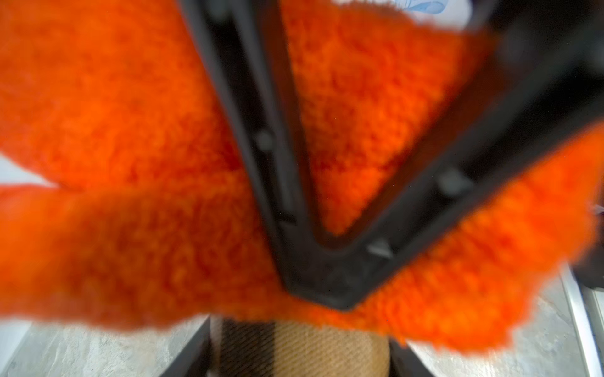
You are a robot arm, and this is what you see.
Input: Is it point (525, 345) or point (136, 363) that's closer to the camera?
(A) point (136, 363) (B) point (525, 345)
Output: (B)
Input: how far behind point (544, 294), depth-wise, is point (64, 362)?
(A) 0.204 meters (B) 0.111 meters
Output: (B)
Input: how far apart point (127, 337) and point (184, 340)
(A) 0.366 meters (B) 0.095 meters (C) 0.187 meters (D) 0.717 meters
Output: (B)
